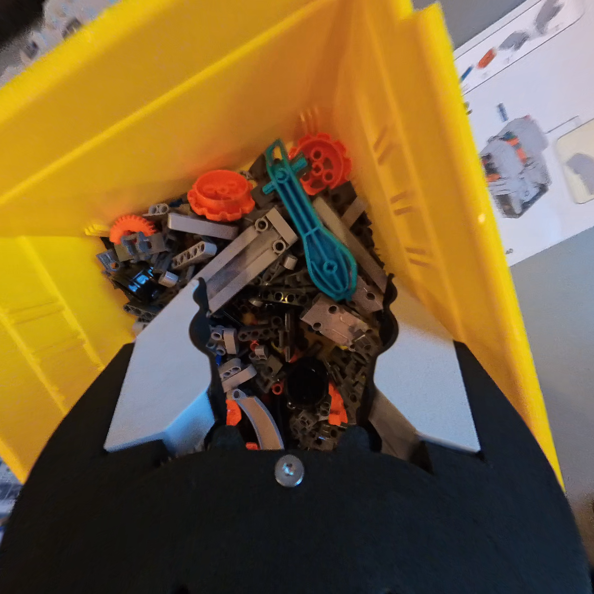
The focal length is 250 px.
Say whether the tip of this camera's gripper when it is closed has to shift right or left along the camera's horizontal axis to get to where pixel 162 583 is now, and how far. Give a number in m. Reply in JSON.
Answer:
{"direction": "left", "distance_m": 0.020}

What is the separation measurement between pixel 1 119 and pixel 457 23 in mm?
209

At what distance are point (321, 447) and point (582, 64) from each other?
0.894 feet

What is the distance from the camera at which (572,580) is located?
0.04 m

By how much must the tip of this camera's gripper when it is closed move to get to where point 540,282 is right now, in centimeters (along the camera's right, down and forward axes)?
(15.7, 0.5, 0.8)

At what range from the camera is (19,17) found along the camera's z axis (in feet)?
0.51

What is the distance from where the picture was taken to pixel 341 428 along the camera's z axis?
18.8cm

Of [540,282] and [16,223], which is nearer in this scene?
[16,223]

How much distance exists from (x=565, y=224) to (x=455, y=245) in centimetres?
13.3

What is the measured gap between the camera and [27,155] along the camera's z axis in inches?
3.66

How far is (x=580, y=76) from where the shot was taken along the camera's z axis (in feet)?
0.43

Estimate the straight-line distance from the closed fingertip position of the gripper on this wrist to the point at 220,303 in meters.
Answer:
0.05

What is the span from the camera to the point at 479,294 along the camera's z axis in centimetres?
7.8

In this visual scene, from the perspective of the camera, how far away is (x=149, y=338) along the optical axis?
0.290ft

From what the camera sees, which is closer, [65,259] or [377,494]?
[377,494]

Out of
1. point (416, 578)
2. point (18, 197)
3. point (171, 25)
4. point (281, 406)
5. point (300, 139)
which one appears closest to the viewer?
point (416, 578)

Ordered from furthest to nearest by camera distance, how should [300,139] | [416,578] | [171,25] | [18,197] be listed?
[300,139]
[18,197]
[171,25]
[416,578]

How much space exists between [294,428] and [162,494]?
0.15 m

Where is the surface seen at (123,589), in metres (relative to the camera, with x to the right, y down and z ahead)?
(-0.026, 0.044, 0.037)

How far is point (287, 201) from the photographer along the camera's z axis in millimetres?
134

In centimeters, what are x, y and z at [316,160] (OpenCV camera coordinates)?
(1.2, -8.1, 14.7)

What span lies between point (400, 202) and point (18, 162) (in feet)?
0.49

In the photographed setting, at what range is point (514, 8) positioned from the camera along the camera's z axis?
0.13 metres

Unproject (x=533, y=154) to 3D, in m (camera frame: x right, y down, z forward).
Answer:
(0.136, -0.082, 0.143)

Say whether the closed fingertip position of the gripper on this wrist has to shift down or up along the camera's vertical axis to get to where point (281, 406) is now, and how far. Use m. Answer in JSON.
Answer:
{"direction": "down", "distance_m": 0.095}

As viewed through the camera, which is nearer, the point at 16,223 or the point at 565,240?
the point at 16,223

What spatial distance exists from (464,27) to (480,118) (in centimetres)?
4.6
